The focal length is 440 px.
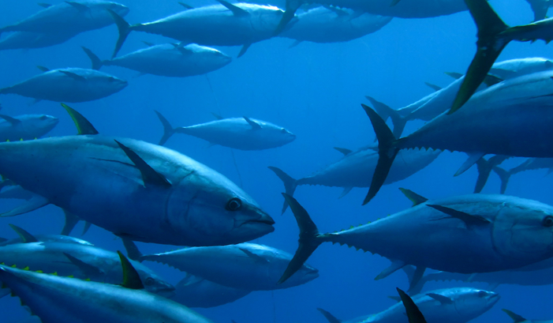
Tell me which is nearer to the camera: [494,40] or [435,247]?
[494,40]

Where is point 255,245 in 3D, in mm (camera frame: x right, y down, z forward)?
(-194, 776, 4146)

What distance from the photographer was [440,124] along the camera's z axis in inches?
81.7

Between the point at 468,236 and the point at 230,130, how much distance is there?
6091mm

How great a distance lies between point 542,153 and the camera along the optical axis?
6.20ft

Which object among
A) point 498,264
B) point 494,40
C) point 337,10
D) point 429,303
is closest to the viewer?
point 494,40

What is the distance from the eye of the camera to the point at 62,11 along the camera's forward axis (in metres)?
7.05

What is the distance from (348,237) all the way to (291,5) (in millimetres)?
3050

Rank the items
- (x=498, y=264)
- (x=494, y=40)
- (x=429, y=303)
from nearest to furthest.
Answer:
(x=494, y=40)
(x=498, y=264)
(x=429, y=303)

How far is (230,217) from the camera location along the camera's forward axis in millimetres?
1774

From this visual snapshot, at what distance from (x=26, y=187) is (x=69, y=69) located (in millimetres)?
4551

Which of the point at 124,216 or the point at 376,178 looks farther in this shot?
the point at 376,178

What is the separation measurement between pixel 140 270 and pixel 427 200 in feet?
5.88

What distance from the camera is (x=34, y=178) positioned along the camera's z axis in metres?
1.83

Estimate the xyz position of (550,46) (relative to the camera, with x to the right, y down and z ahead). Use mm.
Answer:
(23073, -9714, 35422)

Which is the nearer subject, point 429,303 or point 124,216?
point 124,216

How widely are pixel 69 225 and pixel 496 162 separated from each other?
305 centimetres

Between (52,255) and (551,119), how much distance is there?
119 inches

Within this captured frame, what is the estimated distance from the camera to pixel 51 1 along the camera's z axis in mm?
34565

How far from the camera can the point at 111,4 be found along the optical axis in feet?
22.7

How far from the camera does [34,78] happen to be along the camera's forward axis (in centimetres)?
580

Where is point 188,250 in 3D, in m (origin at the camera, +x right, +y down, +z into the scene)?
(-0.72, 0.73, 3.67)

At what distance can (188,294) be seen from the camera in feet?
15.6
